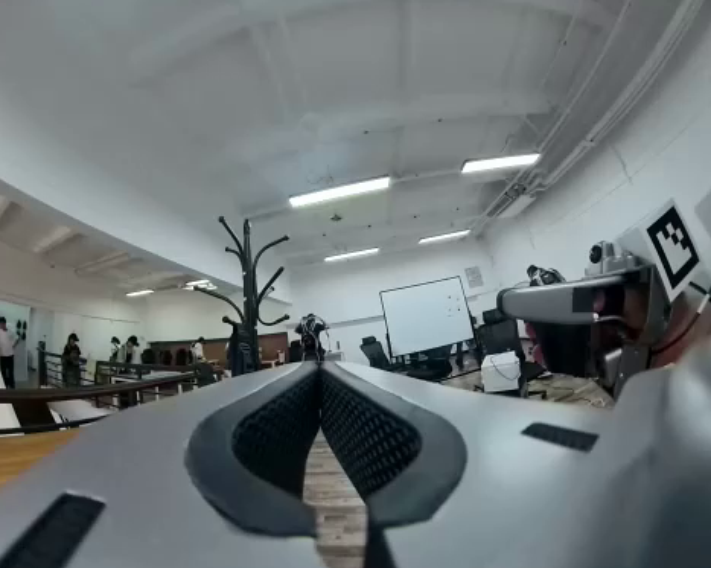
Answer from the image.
Prompt: the depth at the rack at pixel (x=250, y=294)? Roughly is fine.
Response: 2 feet

Prompt: Would you say pixel (x=402, y=122) sits under 5.7 feet away from the camera?
Response: Nope

Prompt: How much is the distance from the rack at pixel (x=250, y=294) to pixel (x=216, y=188)? Roughly is fine.
Response: 10 feet

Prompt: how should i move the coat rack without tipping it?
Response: grip it firmly by the central pole and keep it upright as you move it, rather than pulling on the curved hooks.

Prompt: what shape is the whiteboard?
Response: it's rectangular.

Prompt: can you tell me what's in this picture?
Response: it's a wide-angle view past a gripper's jaws into a white-walled room with a dark coat rack, a whiteboard, office chairs, ceiling lights, a black and white marker on the right and some people off to the left.

